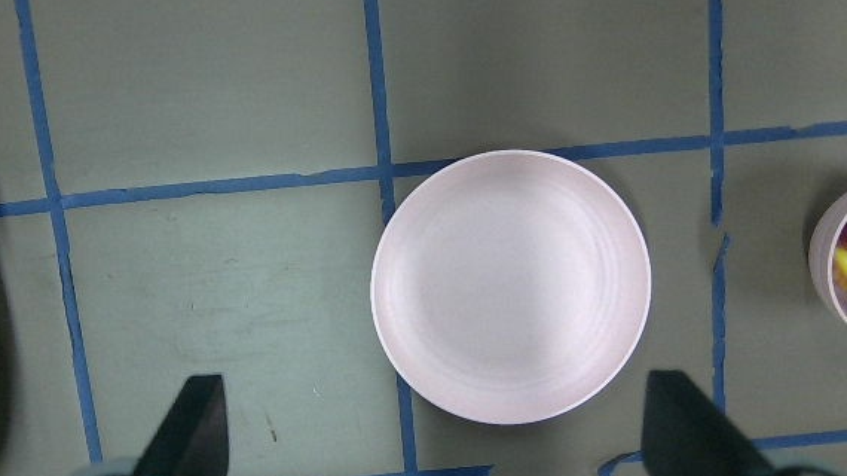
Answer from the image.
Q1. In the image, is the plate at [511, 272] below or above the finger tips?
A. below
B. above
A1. B

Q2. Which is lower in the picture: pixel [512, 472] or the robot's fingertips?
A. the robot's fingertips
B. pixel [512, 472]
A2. B

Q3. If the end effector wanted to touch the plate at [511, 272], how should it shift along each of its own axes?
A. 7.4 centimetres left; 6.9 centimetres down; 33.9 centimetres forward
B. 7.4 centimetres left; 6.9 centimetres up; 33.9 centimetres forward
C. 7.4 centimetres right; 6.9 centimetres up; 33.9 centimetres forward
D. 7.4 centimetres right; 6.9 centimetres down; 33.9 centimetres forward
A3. D

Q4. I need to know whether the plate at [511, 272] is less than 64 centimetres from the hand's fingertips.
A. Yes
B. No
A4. A

